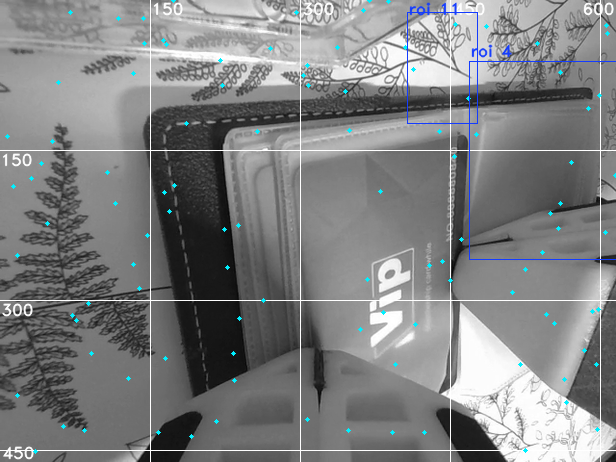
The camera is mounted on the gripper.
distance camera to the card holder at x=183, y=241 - 7.6 cm
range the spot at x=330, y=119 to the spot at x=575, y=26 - 11.5 cm
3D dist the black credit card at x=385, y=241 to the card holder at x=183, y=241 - 4.9 cm
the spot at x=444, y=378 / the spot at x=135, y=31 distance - 13.0 cm
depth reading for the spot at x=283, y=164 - 7.7 cm
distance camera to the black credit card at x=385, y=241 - 9.6 cm
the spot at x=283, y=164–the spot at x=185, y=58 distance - 2.8 cm
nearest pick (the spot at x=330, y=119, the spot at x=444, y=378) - the spot at x=330, y=119
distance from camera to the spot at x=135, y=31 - 6.8 cm
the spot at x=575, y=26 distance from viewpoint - 13.6 cm
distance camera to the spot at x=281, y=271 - 8.5 cm
